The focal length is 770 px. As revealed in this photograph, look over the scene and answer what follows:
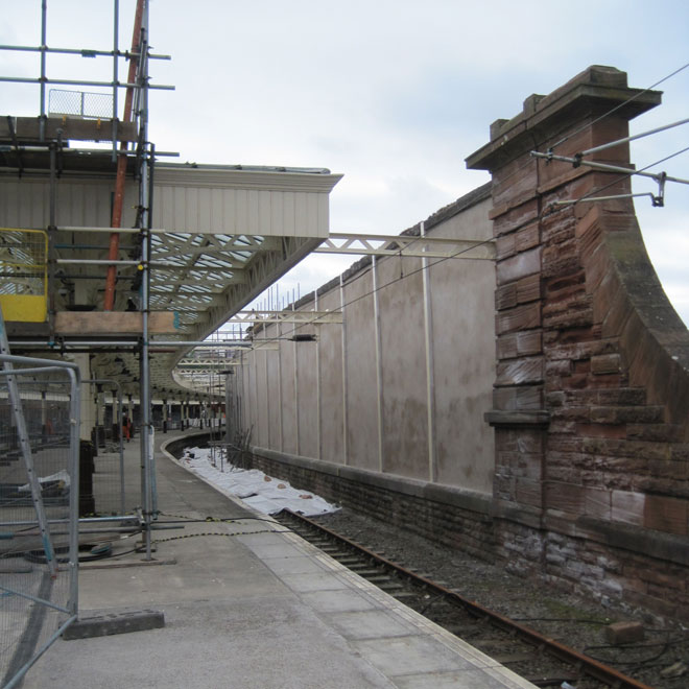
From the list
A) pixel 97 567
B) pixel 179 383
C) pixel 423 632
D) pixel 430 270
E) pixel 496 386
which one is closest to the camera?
pixel 423 632

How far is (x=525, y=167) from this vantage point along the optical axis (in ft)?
33.2

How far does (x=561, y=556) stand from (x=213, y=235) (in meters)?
6.64

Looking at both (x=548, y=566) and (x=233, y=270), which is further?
(x=233, y=270)

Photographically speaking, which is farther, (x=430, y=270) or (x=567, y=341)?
(x=430, y=270)

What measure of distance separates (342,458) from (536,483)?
10307 millimetres

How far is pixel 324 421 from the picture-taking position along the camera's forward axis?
2169cm

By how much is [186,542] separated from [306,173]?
5408 millimetres

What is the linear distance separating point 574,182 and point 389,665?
6090mm

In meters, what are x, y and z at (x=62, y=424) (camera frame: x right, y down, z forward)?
(-2.63, 0.74, 7.15)

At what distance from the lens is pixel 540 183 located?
9836 mm

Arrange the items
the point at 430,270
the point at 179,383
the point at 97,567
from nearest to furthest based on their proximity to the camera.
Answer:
the point at 97,567 < the point at 430,270 < the point at 179,383

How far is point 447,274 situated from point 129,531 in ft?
21.6

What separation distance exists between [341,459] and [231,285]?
616 cm

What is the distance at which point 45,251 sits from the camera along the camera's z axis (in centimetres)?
1027

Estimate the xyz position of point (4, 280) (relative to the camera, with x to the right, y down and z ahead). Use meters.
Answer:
(-5.68, -1.07, 12.86)

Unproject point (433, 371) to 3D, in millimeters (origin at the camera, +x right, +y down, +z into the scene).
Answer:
(1607, 479, 13844)

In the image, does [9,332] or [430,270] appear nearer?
[9,332]

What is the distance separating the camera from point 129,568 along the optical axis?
350 inches

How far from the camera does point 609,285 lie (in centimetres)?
860

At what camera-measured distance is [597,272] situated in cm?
881

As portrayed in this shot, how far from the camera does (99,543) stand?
10.1 metres

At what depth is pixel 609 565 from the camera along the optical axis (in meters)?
8.39
